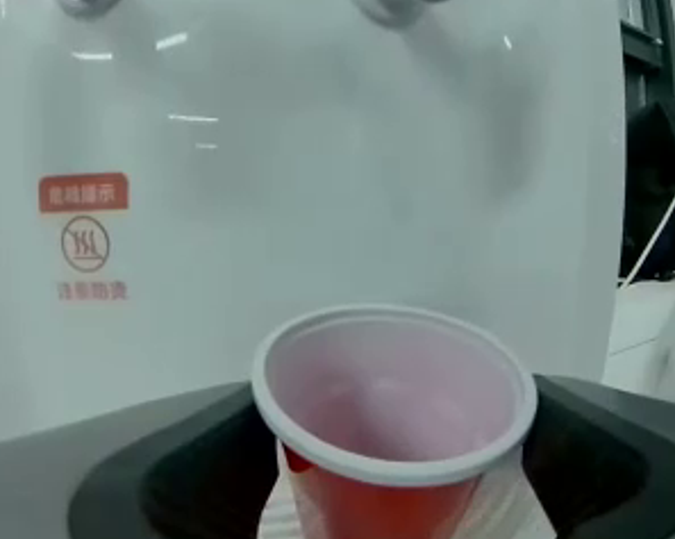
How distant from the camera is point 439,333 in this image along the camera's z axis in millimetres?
101

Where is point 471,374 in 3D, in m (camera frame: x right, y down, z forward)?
(0.038, 0.032, 0.095)

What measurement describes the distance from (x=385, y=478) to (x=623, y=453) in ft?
0.15

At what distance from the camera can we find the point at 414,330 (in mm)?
103

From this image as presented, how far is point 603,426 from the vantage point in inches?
2.12

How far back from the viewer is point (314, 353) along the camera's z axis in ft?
0.34

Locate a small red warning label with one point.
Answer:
(82, 244)

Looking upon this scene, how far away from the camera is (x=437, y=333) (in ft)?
0.33

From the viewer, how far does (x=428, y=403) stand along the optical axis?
0.10m

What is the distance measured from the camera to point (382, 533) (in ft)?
0.27

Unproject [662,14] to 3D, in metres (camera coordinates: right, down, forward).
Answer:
(1.006, -0.787, 0.598)

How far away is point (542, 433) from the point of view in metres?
0.07

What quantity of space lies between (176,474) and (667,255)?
0.81 meters
